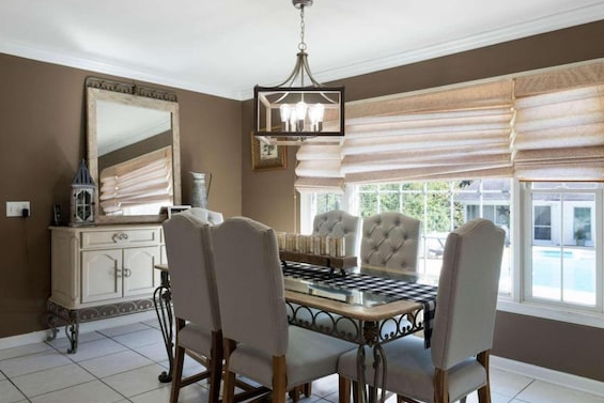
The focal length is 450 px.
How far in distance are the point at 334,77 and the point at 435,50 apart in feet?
3.50

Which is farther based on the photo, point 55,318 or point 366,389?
point 55,318

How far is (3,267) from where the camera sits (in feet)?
11.9

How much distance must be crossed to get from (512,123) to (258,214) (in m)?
2.87

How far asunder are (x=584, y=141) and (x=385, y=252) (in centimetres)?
143

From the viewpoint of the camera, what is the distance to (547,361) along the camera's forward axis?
9.86 ft

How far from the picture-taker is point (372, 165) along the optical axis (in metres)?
3.96

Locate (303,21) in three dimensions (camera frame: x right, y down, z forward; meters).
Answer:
(0.01, -1.20, 3.04)

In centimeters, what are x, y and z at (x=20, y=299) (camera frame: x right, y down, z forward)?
(-227, 80, 371)

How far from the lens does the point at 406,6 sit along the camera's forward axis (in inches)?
113

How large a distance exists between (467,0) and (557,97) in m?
0.88

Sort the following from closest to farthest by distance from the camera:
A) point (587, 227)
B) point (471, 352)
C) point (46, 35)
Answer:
point (471, 352) → point (587, 227) → point (46, 35)

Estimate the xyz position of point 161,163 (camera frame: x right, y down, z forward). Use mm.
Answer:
(-1402, -386, 4572)

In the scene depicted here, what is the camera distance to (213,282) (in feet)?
7.84

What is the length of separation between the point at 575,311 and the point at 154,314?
3683 mm

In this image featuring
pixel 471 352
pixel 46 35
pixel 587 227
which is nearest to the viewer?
pixel 471 352

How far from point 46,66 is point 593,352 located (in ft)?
15.1

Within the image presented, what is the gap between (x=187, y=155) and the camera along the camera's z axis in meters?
4.82

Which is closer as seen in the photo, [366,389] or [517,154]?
[366,389]

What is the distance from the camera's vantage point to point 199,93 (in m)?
4.90

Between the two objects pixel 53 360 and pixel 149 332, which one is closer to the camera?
pixel 53 360

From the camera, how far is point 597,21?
2.81 m

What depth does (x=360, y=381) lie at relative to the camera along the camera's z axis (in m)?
2.02
